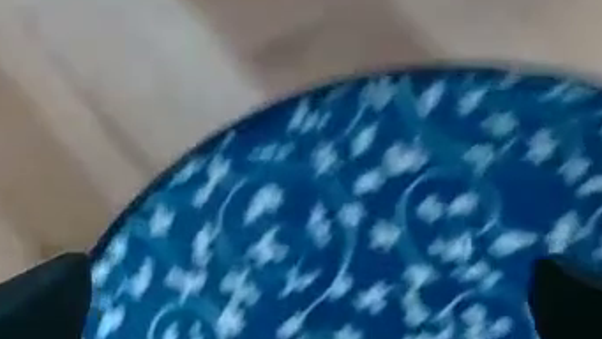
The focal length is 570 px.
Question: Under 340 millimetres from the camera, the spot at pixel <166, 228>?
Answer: yes

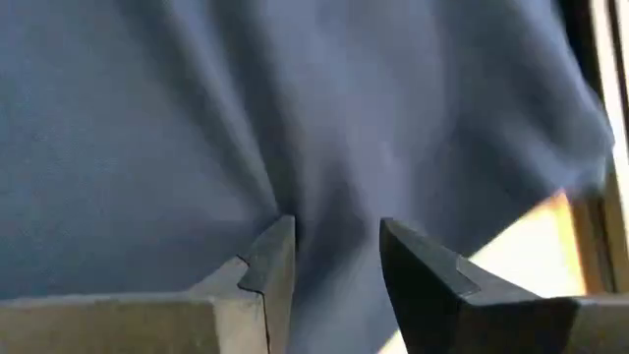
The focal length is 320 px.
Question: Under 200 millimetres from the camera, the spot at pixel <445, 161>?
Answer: yes

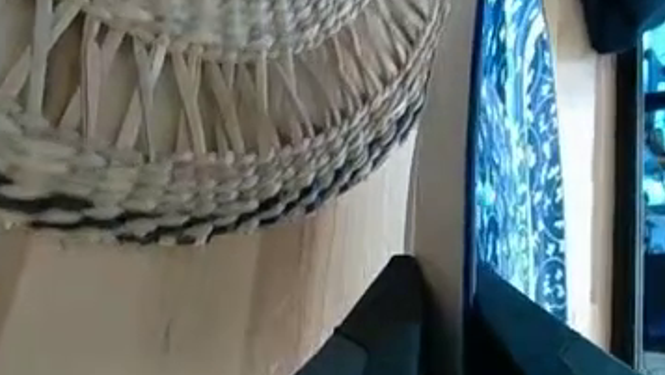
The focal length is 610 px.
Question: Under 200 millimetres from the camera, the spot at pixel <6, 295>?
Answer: yes

